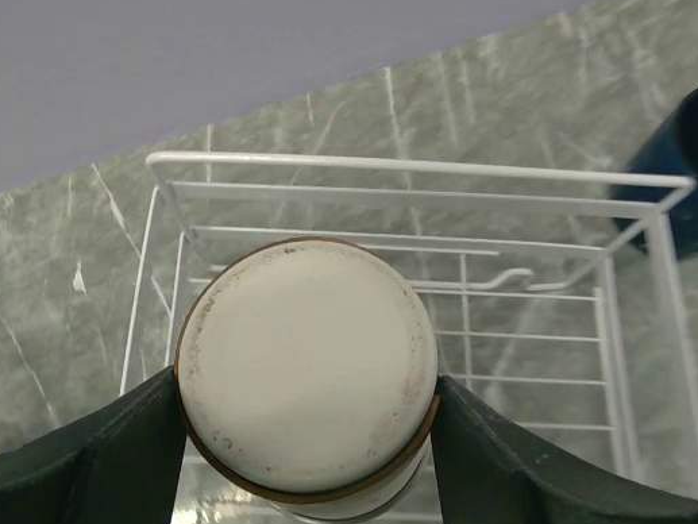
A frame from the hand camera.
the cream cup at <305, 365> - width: 6.8 cm
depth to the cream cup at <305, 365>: 13.1 cm
